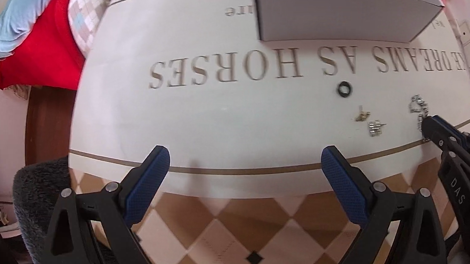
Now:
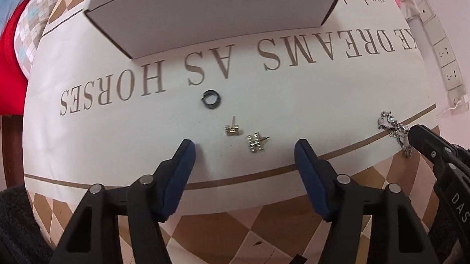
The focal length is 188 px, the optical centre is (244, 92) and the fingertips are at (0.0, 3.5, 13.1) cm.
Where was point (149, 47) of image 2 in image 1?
[286, 34]
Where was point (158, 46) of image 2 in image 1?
[293, 34]
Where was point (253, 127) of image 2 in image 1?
[374, 115]
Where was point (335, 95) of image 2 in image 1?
[420, 98]
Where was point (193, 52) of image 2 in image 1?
[324, 46]
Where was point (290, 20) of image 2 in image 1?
[392, 35]
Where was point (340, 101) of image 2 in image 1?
[422, 103]
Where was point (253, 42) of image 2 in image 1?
[369, 47]
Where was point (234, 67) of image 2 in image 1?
[359, 65]
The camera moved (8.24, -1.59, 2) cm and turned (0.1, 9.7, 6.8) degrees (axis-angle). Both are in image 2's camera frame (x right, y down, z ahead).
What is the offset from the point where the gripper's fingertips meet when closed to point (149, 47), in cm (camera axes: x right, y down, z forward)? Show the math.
Match in image 1: (286, 34)
Lens distortion: too large to triangulate
Depth by eye ≈ 13.6 cm
Right of the camera ≈ -7.7 cm
Down from the camera ≈ -3.7 cm
Offset = (right, down, depth) − fingertips = (-7.7, -3.7, 13.6) − (0.0, 3.5, 13.1) = (-7.7, -7.2, 0.5) cm
Between the fingers? no
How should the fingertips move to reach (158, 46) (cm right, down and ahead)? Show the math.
Match in image 1: (293, 34)
Lens distortion: too large to triangulate
Depth by eye ≈ 13.8 cm
Right of the camera ≈ -7.0 cm
Down from the camera ≈ -3.8 cm
Offset = (right, down, depth) − fingertips = (-7.0, -3.8, 13.8) − (0.0, 3.5, 13.1) = (-7.0, -7.3, 0.7) cm
Between the fingers? no
